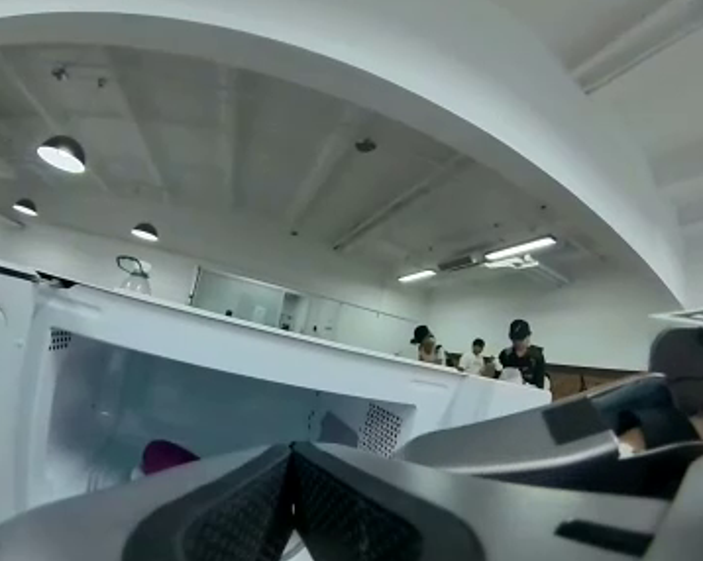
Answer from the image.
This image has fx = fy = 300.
Operator: Quick one: depth of the eggplant @ (165, 458) in m? Format: JSON
Robot: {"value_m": 0.23}
Operator: Can you tell how far point (482, 250) is from the camera in m? Format: JSON
Robot: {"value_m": 4.46}
Operator: Where along the depth axis is point (275, 454), counting from the camera in m? Format: JSON
Robot: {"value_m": 0.09}
